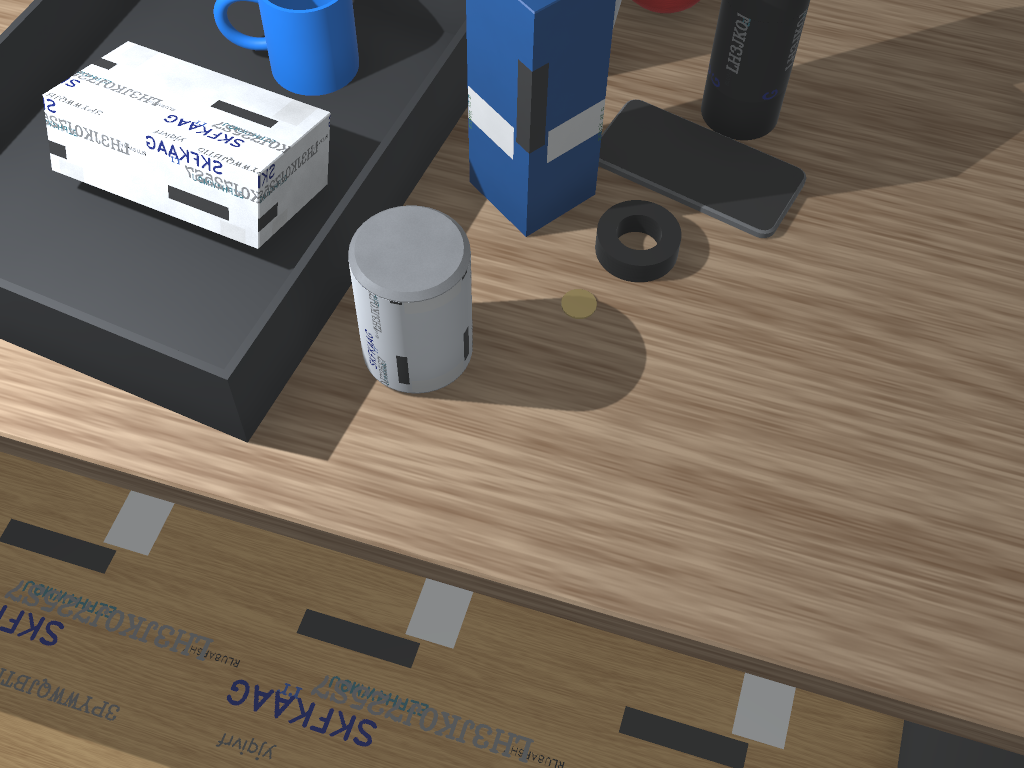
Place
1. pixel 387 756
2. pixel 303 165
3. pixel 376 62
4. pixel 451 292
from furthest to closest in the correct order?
pixel 387 756 → pixel 376 62 → pixel 303 165 → pixel 451 292

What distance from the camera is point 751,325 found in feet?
2.857

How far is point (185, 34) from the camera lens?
1.012m

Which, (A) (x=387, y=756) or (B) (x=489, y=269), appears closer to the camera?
(B) (x=489, y=269)

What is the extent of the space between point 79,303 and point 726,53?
0.487m

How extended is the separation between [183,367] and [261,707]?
0.755 metres

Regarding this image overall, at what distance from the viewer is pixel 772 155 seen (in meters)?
0.956

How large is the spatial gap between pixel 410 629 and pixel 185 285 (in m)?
0.696

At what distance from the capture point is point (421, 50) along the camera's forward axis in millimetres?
1006

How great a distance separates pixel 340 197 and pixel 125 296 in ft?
0.552

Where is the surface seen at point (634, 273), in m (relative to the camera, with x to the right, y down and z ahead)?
(0.085, -0.077, 0.881)

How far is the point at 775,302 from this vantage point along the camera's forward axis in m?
0.882

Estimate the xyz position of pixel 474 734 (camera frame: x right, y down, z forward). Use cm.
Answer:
(-4.2, 38.9, 140.3)

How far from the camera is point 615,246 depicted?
882 millimetres

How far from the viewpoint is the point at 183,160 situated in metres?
0.841

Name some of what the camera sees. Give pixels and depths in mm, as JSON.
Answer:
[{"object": "phone", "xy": [700, 168], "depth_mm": 937}, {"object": "coin", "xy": [578, 303], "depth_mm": 876}]

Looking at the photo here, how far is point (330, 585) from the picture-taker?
149.6cm

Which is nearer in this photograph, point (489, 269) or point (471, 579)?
point (471, 579)
